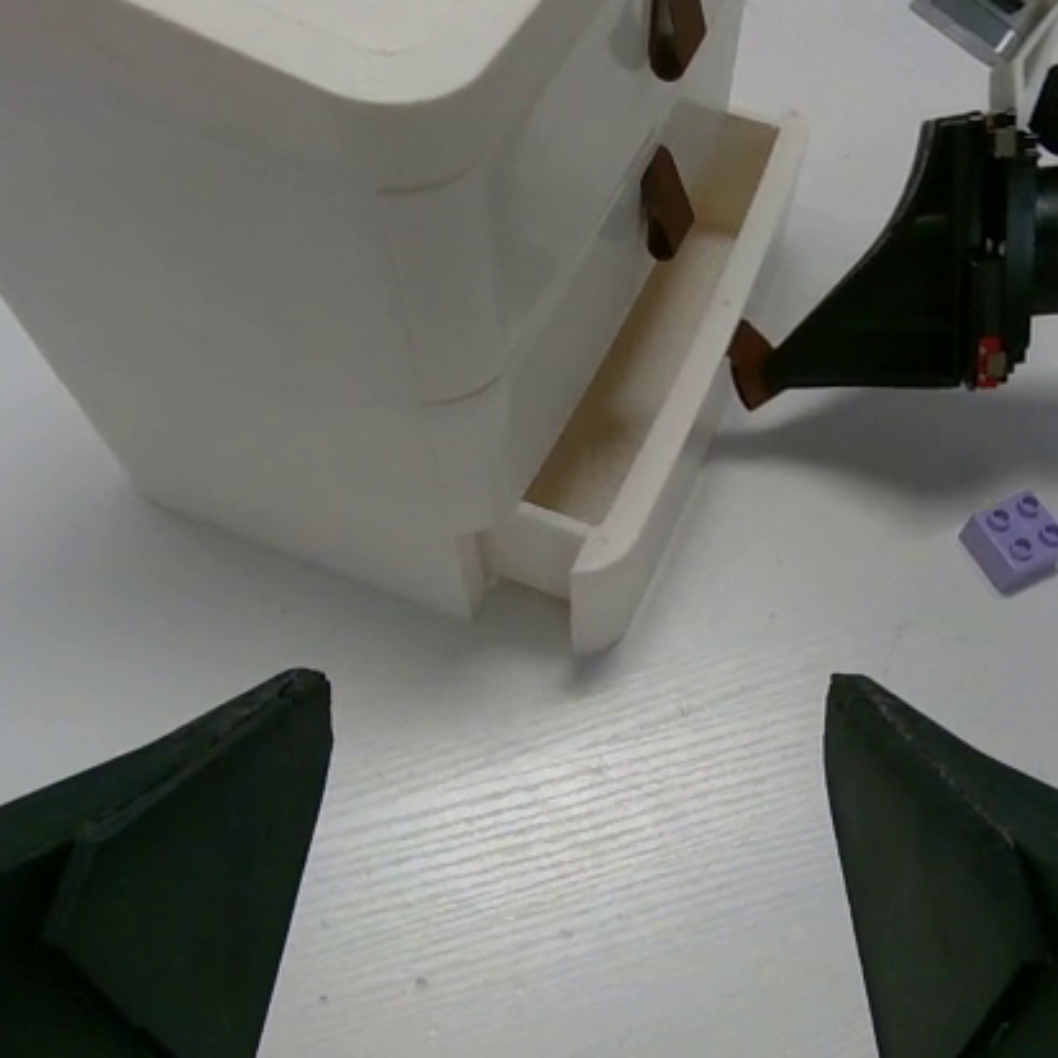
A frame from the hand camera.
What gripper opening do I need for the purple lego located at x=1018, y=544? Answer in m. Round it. It measures about 0.04 m.
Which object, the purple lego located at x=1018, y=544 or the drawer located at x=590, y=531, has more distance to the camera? Farther: the purple lego
